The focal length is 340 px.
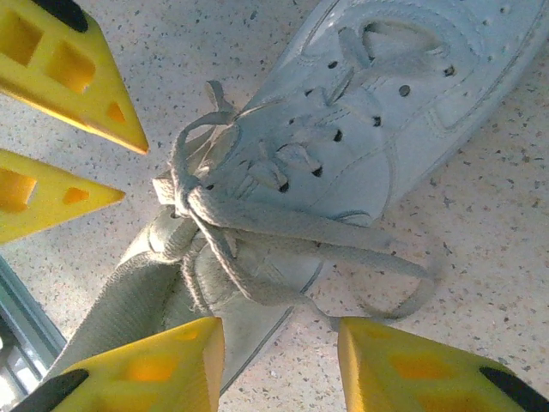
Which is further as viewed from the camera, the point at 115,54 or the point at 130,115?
the point at 115,54

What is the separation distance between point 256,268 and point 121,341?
71 mm

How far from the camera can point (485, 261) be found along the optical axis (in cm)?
16.3

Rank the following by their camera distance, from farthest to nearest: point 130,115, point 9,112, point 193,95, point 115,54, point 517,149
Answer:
point 9,112
point 115,54
point 193,95
point 517,149
point 130,115

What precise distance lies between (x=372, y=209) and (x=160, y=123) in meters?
0.17

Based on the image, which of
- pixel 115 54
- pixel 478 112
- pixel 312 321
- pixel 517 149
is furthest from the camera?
pixel 115 54

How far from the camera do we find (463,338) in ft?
0.55

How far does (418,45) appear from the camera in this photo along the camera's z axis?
108 mm

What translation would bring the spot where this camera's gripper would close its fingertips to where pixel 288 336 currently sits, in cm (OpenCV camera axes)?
(0.7, 4.4, 11.3)

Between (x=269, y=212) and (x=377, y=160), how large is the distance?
44mm

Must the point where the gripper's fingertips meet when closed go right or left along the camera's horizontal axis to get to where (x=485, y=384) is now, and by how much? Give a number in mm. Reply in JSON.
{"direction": "right", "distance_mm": 35}

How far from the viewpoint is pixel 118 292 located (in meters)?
0.13

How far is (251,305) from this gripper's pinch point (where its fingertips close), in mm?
21

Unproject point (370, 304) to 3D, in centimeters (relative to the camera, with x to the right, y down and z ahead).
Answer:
(5.2, 5.3, 18.6)

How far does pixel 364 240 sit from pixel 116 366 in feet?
0.28

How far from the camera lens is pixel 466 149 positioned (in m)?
0.16

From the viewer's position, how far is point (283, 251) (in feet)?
0.35

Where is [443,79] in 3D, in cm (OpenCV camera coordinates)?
(5.4, -4.2, 10.8)

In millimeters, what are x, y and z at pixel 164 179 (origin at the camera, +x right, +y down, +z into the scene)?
(-38, -10, 114)

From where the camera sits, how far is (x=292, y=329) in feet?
0.67

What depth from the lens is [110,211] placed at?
259 mm

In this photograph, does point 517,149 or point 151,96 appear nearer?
point 517,149

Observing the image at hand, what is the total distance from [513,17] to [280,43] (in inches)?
4.81

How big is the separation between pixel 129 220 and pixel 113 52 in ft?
0.41

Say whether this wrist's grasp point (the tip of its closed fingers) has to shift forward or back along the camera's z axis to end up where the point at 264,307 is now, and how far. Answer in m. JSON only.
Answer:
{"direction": "forward", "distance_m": 0.022}

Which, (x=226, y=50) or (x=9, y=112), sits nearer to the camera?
(x=226, y=50)

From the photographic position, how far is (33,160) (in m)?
0.08
